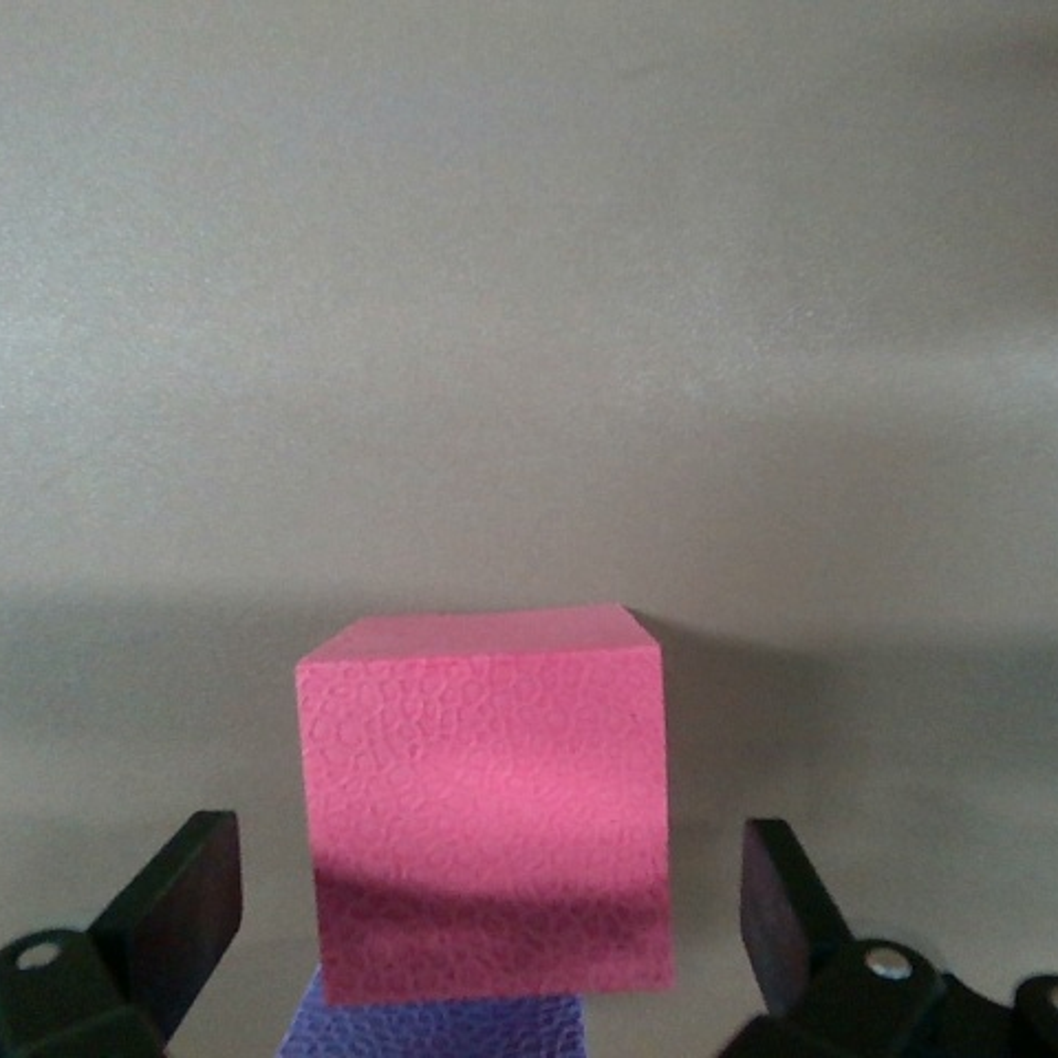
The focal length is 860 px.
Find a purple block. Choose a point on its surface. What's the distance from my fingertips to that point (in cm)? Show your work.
Where the fingertips would meet: at (493, 861), depth: about 16.4 cm
Purple block: at (433, 1028), depth: about 16.3 cm
Ahead = object depth - fingertip depth = 16.3 - 16.4 = -0.1 cm
Right of the fingertips: about -1.2 cm
Down from the fingertips: about 3.2 cm
Straight-line distance = sqrt(ahead^2 + right^2 + down^2) = sqrt((-0.1)^2 + (-1.2)^2 + 3.2^2) = 3.4 cm
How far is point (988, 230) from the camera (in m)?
0.195
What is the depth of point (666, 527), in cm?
19.7
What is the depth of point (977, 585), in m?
0.198
